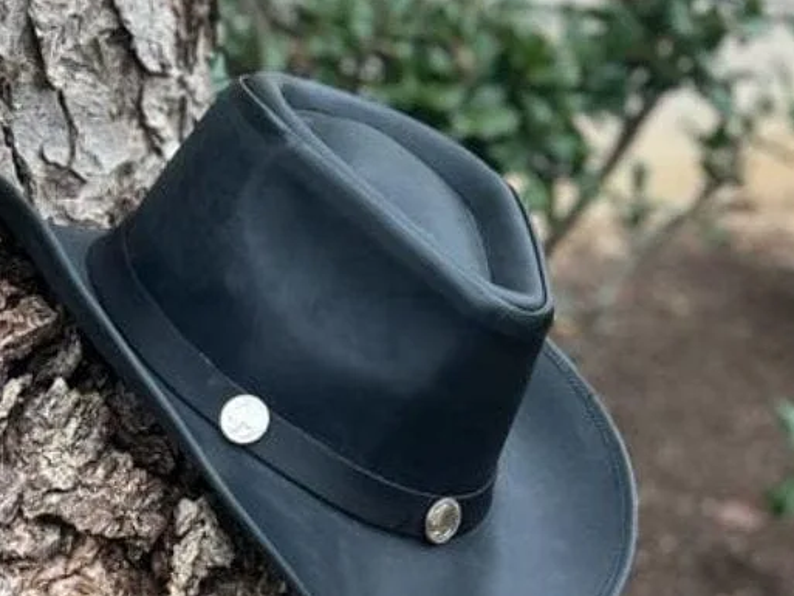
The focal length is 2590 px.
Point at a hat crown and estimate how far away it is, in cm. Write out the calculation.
Location: (347, 279)
Endpoints: (186, 138), (514, 415)
Span in the image = √((514 − 186)² + (415 − 138)²) = 429 px
Physical span ≈ 17.9 cm
Distance = focal length × physical span ÷ span in the image = 2590 × 17.9 ÷ 429 = 108.1 cm
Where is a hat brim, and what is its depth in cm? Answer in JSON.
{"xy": [369, 567], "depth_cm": 109.3}
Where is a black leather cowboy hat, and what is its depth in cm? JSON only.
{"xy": [359, 380], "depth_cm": 107.2}
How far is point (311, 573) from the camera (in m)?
1.070
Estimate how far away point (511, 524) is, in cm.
117.1
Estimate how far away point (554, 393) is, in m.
1.243
